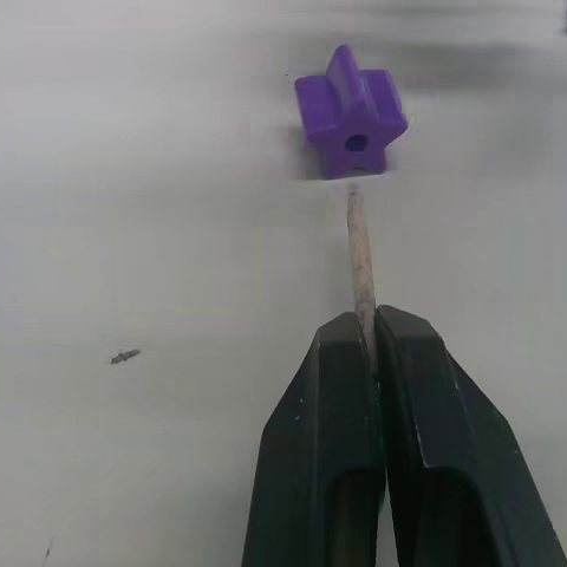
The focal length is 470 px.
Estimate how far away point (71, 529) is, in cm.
10.0
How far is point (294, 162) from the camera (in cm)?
16.2
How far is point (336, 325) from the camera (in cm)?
8.3
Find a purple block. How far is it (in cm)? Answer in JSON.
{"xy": [351, 109], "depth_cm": 13.8}
